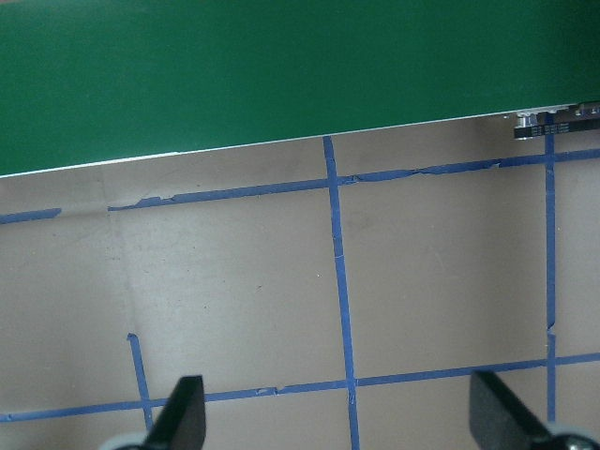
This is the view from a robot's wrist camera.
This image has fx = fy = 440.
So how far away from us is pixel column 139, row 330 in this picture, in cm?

50.3 centimeters

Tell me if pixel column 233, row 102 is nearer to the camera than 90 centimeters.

Yes

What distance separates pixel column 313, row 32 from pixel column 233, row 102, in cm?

9.3 centimeters

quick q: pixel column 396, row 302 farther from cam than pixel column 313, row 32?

Yes

